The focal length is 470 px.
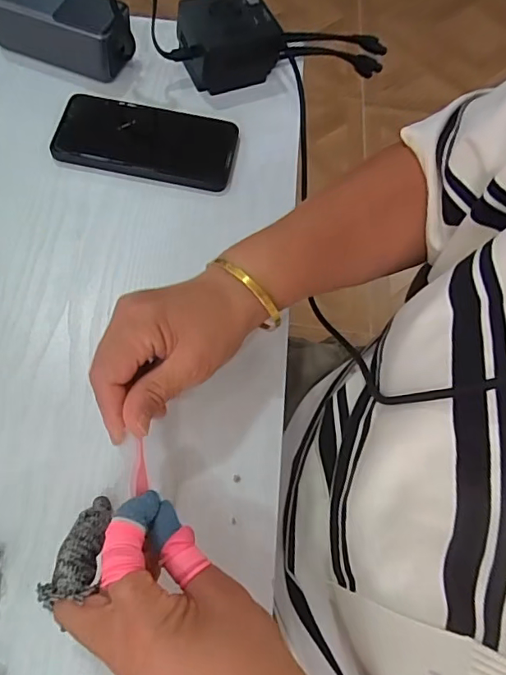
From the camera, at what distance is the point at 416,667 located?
222mm

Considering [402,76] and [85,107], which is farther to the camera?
[402,76]

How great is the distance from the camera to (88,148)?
394mm

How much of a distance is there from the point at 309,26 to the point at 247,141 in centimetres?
208.3

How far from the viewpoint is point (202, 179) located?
406 millimetres

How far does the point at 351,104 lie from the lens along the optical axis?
65.64 inches

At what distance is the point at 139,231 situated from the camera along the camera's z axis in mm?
377

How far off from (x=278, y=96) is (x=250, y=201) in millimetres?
137

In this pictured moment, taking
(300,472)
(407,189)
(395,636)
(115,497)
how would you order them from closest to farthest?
1. (395,636)
2. (115,497)
3. (407,189)
4. (300,472)

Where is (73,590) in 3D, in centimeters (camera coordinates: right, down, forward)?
(-8.9, 12.2, 22.0)

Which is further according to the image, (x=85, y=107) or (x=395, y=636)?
(x=85, y=107)

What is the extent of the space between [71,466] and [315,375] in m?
0.287

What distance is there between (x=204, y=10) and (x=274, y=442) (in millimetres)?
394

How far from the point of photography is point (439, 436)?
0.829 ft

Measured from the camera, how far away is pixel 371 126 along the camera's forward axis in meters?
1.678

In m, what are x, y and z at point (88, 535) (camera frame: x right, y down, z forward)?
(-0.089, 0.104, 0.240)

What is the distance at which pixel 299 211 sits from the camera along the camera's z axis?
34.6 cm

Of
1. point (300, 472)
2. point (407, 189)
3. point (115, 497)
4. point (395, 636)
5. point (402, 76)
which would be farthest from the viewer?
point (402, 76)

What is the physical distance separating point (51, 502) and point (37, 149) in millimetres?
310

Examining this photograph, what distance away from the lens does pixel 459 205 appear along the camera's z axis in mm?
306

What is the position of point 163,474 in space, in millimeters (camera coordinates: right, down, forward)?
(-63, 91, 312)

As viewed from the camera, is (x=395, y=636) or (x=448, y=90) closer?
(x=395, y=636)

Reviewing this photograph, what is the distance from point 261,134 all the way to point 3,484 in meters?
0.366
